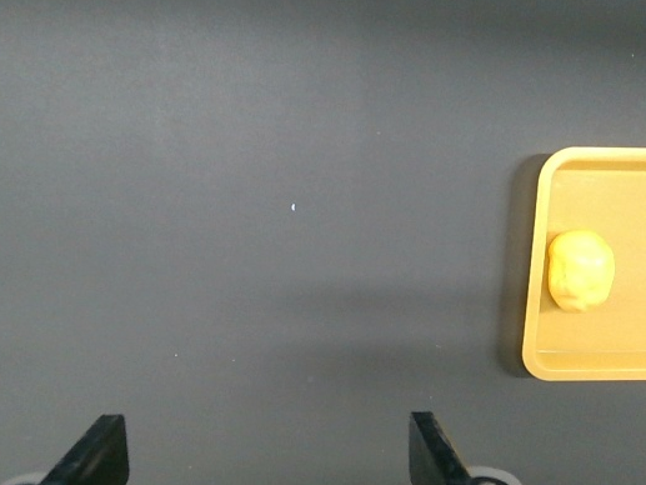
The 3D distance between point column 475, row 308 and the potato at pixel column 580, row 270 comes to 118 millimeters.
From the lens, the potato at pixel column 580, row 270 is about 520 millimeters away.
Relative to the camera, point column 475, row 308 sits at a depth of 575 millimeters.
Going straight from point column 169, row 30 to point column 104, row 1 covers 72 millimeters.
